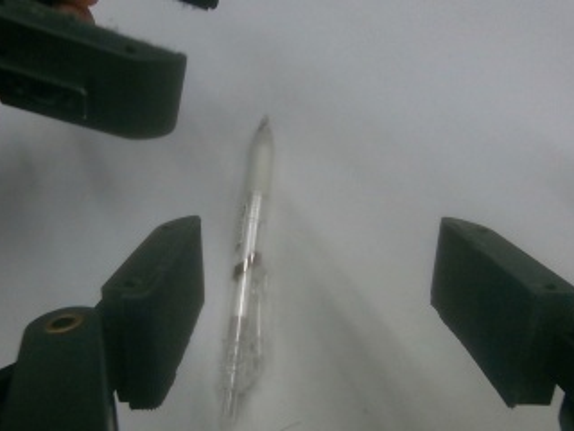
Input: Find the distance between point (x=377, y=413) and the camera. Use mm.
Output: It's roughly 140 millimetres from the lens.
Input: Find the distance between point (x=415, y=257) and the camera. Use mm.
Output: It's roughly 170 millimetres from the lens.
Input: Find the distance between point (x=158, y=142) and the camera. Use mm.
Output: It's roughly 217 millimetres from the lens.
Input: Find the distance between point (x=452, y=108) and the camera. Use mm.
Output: It's roughly 212 millimetres from the lens.
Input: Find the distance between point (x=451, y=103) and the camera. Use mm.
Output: It's roughly 214 millimetres from the lens.
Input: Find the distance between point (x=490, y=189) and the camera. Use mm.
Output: It's roughly 184 millimetres from the lens.
